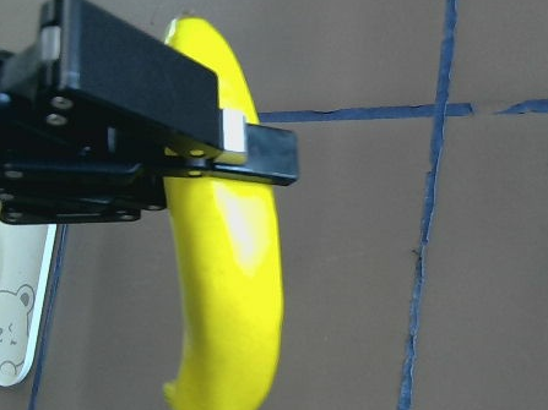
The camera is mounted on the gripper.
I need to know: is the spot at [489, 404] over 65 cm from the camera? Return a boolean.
false

